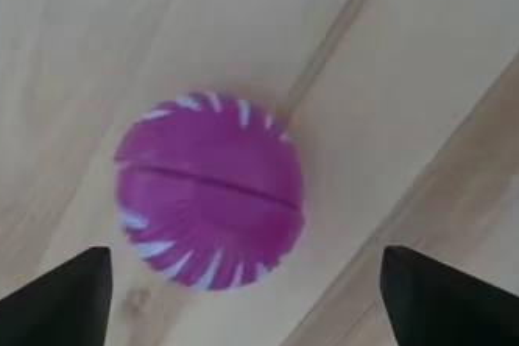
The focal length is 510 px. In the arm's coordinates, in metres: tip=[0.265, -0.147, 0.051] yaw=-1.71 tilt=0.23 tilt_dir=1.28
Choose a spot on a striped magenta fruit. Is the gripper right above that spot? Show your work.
Striped magenta fruit: at (209, 192)
Spot straight below the gripper: (264, 232)
Offset right in the image ≈ -0.015 m
Offset up in the image ≈ 0.011 m
Image right, in the arm's axes = (cos(yaw), sin(yaw)) = (cos(-1.71), sin(-1.71)) = (-0.139, -0.990)
Image up, in the arm's axes = (-sin(yaw), cos(yaw)) = (0.990, -0.139)
Move = offset right × image right + offset up × image up = -0.015 × (-0.139, -0.990) + 0.011 × (0.990, -0.139) = (0.013, 0.013) m
Target = tip + move = (0.265, -0.147) + (0.013, 0.013) = (0.278, -0.134) m
Length of the move = √(0.013² + 0.013²) = 0.018 m
Lined up (within 0.02 m)? 0.018 < 0.02, so yes
